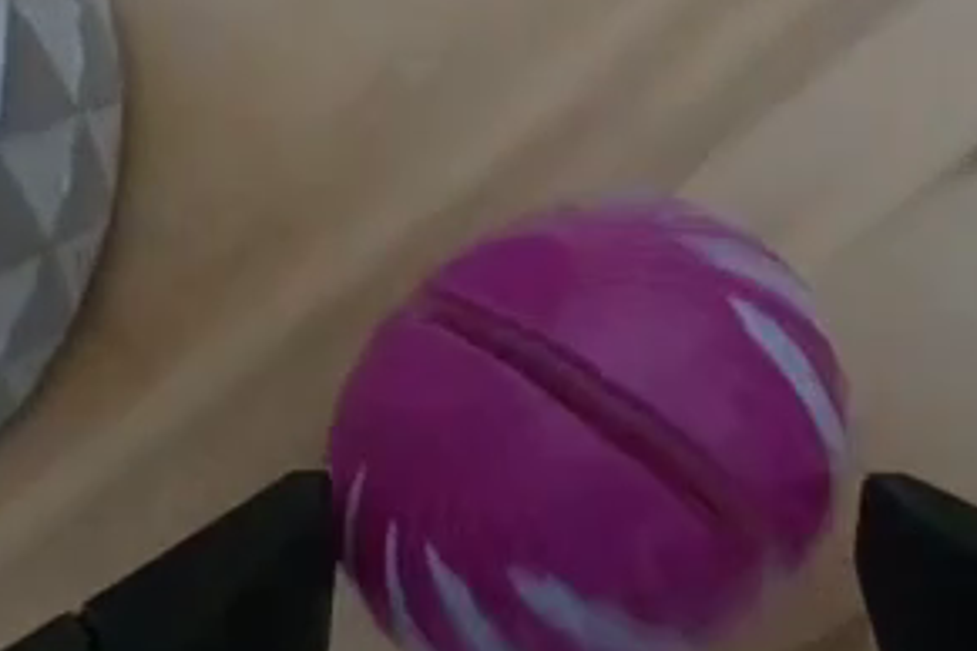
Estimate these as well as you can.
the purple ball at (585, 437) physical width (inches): 2.1
